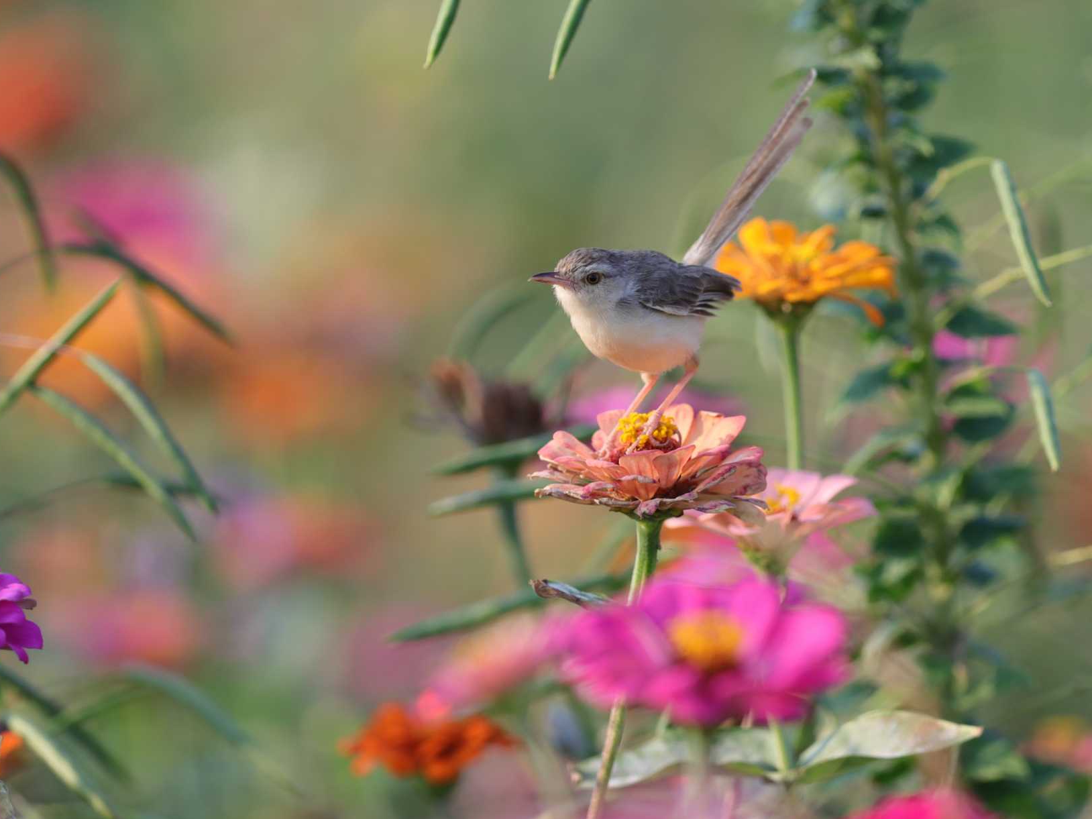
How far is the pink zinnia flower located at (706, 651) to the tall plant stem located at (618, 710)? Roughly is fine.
around 7 centimetres
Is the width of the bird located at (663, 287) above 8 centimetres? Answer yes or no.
no
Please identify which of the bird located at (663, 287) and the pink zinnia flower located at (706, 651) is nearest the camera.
the pink zinnia flower
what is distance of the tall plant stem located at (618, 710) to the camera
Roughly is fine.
around 56 centimetres
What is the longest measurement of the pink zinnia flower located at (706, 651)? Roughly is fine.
around 6 centimetres
